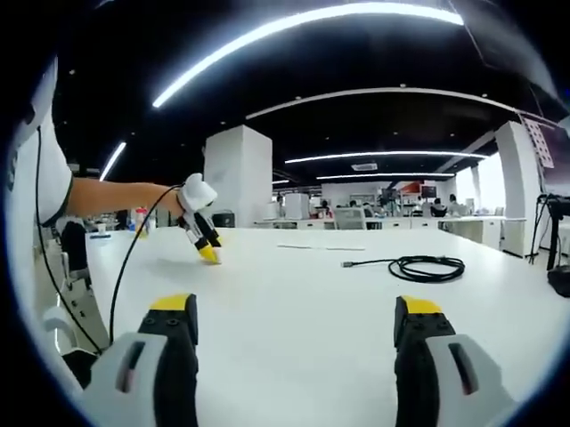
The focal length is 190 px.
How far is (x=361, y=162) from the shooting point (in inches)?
211.02

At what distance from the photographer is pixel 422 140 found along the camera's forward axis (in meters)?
3.813

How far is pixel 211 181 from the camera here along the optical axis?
3.636 meters

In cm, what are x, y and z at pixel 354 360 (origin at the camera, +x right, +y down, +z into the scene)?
(4.9, 11.9, 11.5)

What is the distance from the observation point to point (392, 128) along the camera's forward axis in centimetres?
356.0

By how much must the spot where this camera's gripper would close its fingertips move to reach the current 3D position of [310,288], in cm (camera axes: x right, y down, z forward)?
(1.3, 6.0, 16.0)

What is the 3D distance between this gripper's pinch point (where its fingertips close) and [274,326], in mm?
88

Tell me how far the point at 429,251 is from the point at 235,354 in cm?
56.5

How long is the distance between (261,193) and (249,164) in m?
0.682

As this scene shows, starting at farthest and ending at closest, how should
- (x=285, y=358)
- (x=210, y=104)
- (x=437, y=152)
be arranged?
(x=437, y=152) > (x=210, y=104) > (x=285, y=358)

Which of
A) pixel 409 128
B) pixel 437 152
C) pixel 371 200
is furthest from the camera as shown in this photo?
pixel 371 200

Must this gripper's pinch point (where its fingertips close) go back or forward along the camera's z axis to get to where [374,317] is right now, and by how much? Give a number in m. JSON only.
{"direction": "forward", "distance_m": 0.054}

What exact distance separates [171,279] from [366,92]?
331.0 cm

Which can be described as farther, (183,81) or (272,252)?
(183,81)

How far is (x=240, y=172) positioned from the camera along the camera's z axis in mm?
3378

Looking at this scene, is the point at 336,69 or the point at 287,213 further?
the point at 287,213

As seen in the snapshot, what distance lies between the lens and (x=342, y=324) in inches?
6.94

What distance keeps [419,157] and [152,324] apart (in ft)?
21.259

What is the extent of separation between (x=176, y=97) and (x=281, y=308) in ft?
11.553

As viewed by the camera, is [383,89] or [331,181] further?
[331,181]

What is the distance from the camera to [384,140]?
164.73 inches

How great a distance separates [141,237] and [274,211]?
2.542m

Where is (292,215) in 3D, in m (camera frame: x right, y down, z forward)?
(-0.039, -0.022, 2.999)

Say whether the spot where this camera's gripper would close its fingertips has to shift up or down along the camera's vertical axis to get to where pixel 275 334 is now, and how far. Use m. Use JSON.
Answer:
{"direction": "down", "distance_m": 0.064}

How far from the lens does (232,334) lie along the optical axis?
6.18 inches

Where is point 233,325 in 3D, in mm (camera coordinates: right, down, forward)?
(-68, 119, 174)

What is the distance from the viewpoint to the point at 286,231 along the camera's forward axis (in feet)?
3.875
